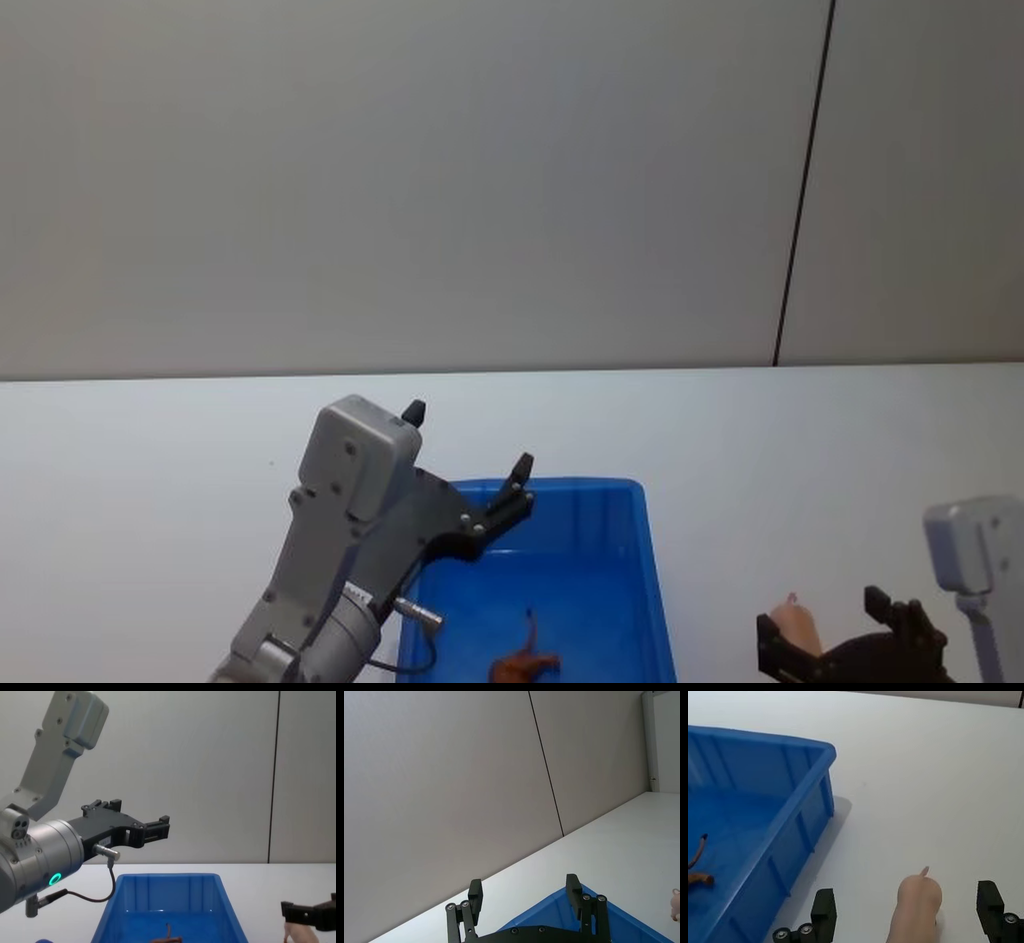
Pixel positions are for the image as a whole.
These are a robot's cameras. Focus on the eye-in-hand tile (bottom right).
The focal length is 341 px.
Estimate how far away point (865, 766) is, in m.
0.397
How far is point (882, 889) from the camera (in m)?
0.277
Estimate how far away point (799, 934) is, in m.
0.146
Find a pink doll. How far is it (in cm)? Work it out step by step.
Location: (915, 930)
Opposite edges: (893, 915), (936, 919)
Size in pixels = √((936 − 893)² + (919 − 915)²) = 43 px
Real size ≈ 2.7 cm
Distance from the camera = focal length × real size / size in pixels = 341 × 2.7 / 43 = 21.4 cm
